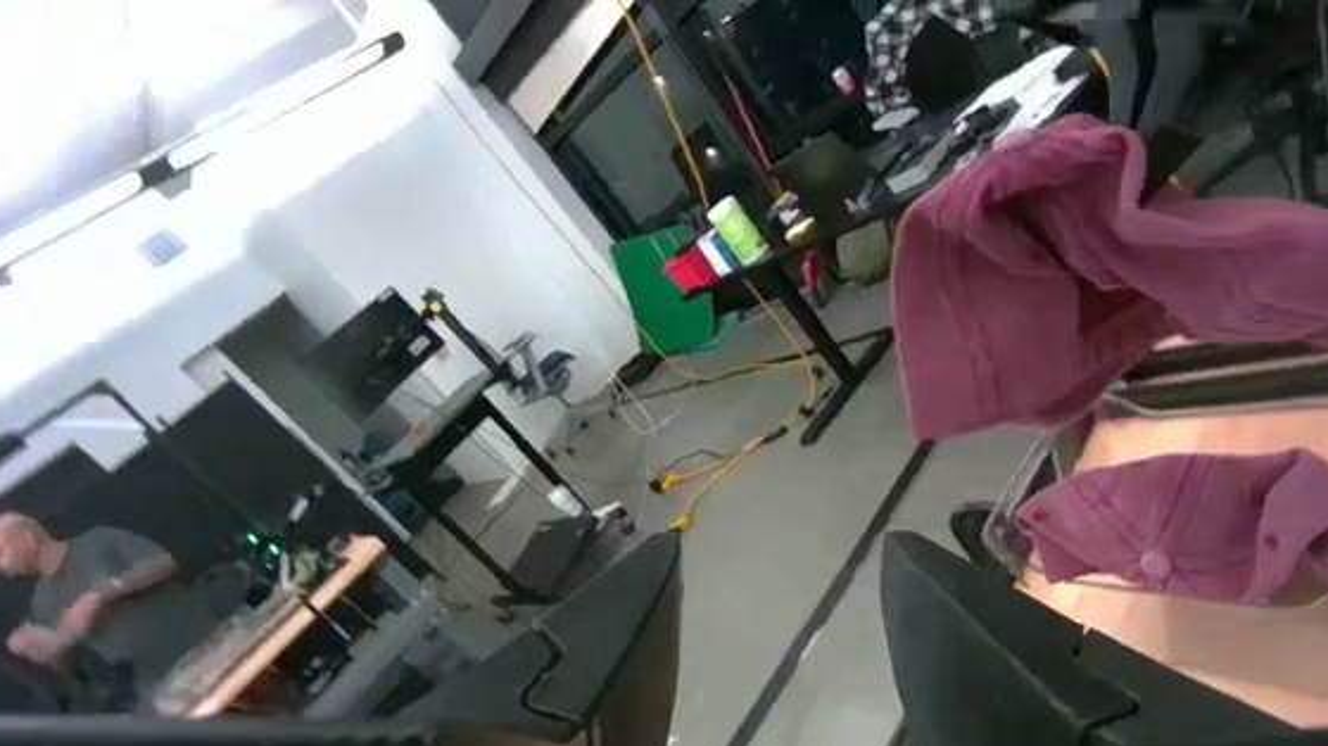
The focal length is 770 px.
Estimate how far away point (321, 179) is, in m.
4.314
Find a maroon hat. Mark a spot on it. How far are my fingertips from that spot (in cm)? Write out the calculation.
Where the fingertips would meet: at (782, 570), depth ~ 11.0 cm
Maroon hat: at (1203, 523), depth ~ 42.1 cm
Forward = object depth - fingertip depth = 42.1 - 11.0 = 31.1 cm
Right of the fingertips ~ 26.1 cm
Down from the fingertips ~ 2.9 cm
Straight-line distance = sqrt(forward**2 + right**2 + down**2) = sqrt(31.1**2 + 26.1**2 + 2.9**2) = 40.7 cm
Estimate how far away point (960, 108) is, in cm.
283.1
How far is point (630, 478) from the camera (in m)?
4.482
